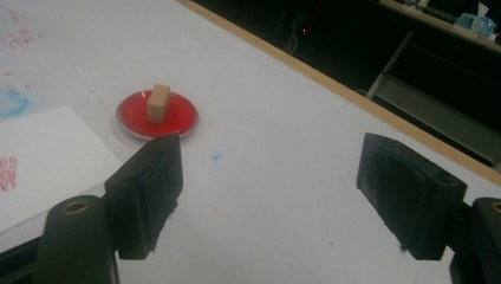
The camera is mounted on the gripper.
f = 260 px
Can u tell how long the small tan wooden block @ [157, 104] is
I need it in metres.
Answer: It comes to about 0.037 m.
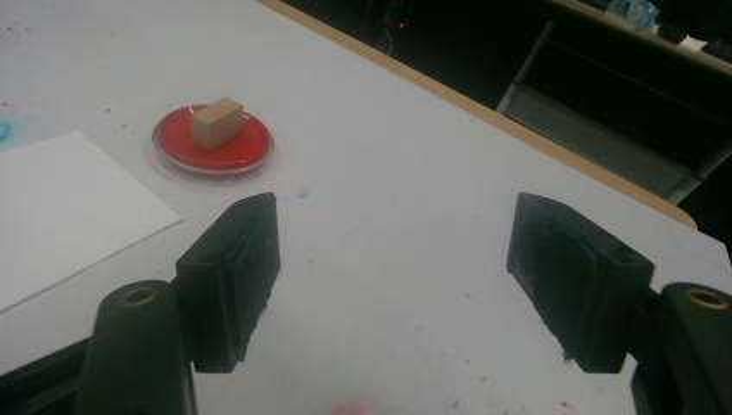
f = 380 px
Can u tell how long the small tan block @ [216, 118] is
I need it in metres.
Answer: It comes to about 0.037 m.
